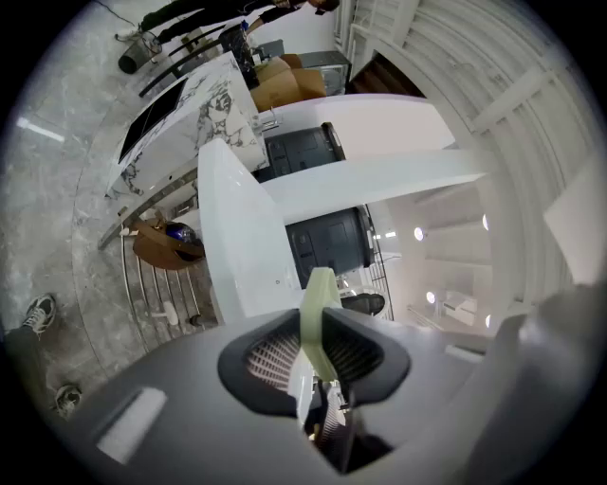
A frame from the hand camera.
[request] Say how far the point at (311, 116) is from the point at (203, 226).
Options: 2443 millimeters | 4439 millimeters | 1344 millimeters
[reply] 1344 millimeters
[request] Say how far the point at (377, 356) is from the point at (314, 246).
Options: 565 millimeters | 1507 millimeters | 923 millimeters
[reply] 923 millimeters
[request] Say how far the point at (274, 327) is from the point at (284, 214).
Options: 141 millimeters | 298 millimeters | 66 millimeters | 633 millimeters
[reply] 633 millimeters
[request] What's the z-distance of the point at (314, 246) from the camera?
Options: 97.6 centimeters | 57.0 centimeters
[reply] 97.6 centimeters
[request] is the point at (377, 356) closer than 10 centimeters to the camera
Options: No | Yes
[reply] Yes
